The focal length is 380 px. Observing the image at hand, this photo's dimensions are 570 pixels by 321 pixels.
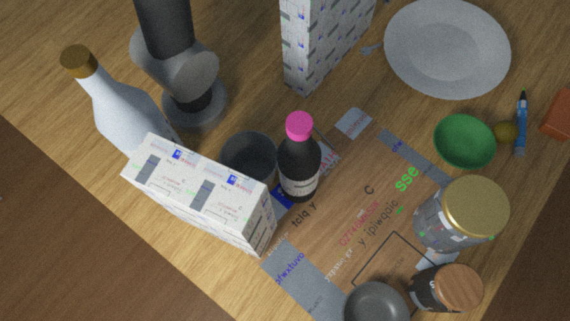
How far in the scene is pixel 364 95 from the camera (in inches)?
27.15

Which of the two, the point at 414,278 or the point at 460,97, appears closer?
the point at 414,278

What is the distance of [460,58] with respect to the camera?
707mm

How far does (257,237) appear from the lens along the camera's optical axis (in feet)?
1.598

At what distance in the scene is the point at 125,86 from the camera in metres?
0.448

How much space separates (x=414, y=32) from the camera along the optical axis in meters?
0.731

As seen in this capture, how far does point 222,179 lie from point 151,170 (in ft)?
0.266

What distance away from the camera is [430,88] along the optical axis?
674 mm

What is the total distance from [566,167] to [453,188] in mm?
1096

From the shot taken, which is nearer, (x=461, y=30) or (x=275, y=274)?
(x=275, y=274)

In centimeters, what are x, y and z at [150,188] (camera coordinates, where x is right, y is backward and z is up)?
(-14.5, -40.9, -3.0)

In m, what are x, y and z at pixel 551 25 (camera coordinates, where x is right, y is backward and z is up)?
(0.517, -0.732, 0.262)

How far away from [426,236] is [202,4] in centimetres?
61.6

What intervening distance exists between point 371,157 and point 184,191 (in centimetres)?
35.1

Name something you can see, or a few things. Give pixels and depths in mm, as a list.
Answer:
- marker (521, 125): 641 mm
- jar (446, 288): 447 mm
- box (203, 193): 405 mm
- bottle (116, 103): 432 mm

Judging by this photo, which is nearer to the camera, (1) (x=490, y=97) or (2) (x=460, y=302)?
(2) (x=460, y=302)

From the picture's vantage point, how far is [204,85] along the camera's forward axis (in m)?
0.577

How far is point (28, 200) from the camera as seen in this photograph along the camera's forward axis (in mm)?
1305
